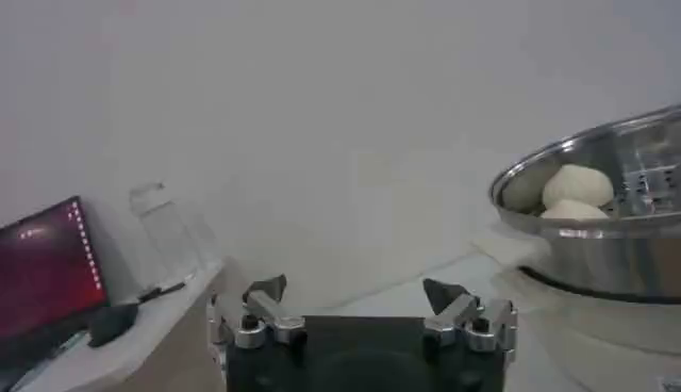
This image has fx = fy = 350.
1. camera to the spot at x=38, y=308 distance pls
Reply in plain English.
I'd say 0.779 meters.
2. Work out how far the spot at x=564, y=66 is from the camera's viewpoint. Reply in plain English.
Somewhere near 0.652 meters.
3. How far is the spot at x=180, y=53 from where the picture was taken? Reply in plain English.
Around 0.694 meters.
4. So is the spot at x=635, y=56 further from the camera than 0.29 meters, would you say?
Yes
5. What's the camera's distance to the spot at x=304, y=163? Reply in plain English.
The spot at x=304, y=163 sits about 0.728 meters away.
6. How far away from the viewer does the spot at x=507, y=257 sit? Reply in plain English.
0.330 meters.
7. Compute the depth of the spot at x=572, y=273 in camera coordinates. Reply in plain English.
It's roughly 0.311 meters from the lens.
